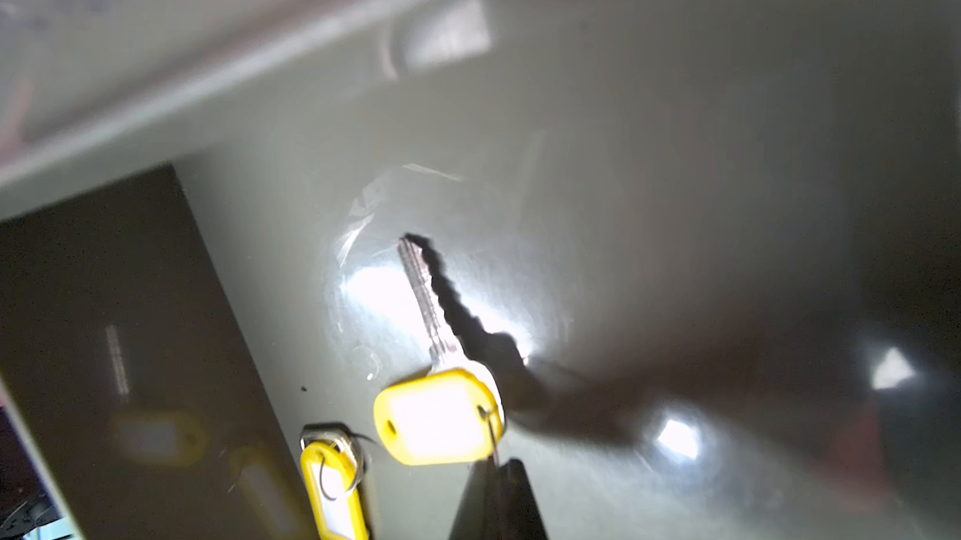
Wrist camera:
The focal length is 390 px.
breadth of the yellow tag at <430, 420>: 2.4 centimeters.
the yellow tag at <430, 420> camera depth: 10.9 centimeters.
